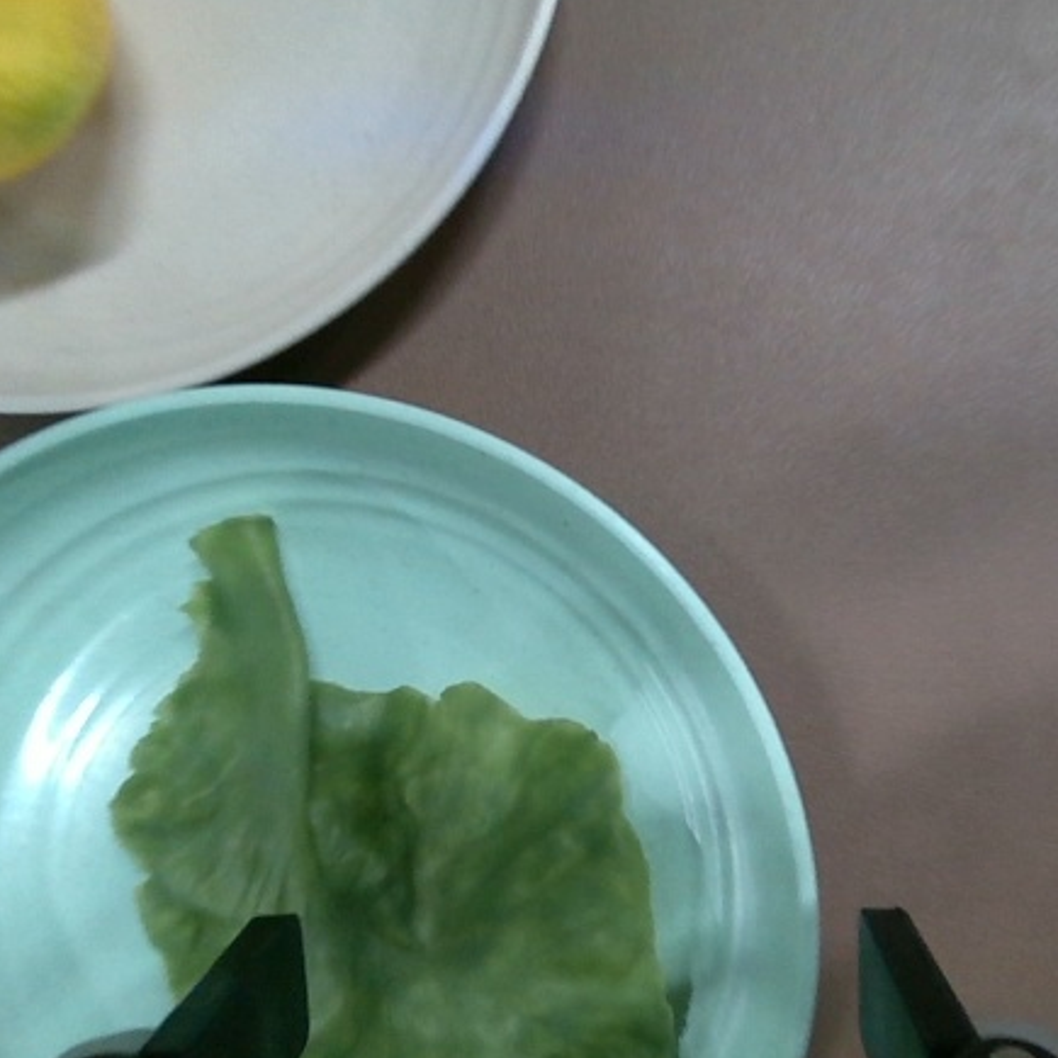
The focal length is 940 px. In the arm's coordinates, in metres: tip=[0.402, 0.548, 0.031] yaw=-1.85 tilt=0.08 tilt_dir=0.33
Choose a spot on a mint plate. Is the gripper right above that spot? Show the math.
Mint plate: at (711, 721)
Where the gripper would land: (596, 871)
Gap right in the picture ~ 0.023 m
Gap up in the picture ~ 0.031 m
Picture right, in the arm's axes = (cos(yaw), sin(yaw)) = (cos(-1.85), sin(-1.85)) = (-0.276, -0.961)
Picture up, in the arm's axes = (-sin(yaw), cos(yaw)) = (0.961, -0.276)
Move = gap right * picture right + gap up * picture up = 0.023 * (-0.276, -0.961) + 0.031 * (0.961, -0.276) = (0.023, -0.031) m
New position = tip + move = (0.402, 0.548) + (0.023, -0.031) = (0.425, 0.517) m
Length of the move = sqrt(0.023**2 + (-0.031)**2) = 0.039 m
Lined up (within 0.02 m)? 0.039 >= 0.02, so no
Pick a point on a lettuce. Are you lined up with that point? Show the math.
Lettuce: at (412, 893)
Where the gripper would land: (596, 871)
Gap right in the picture ~ -0.037 m
Gap up in the picture ~ -0.004 m
Picture right, in the arm's axes = (cos(yaw), sin(yaw)) = (cos(-1.85), sin(-1.85)) = (-0.276, -0.961)
Picture up, in the arm's axes = (-sin(yaw), cos(yaw)) = (0.961, -0.276)
Move = gap right * picture right + gap up * picture up = -0.037 * (-0.276, -0.961) + (-0.004) * (0.961, -0.276) = (0.006, 0.037) m
New position = tip + move = (0.402, 0.548) + (0.006, 0.037) = (0.408, 0.585) m
Length of the move = sqrt(0.006**2 + 0.037**2) = 0.037 m
Lined up (within 0.02 m)? 0.037 >= 0.02, so no
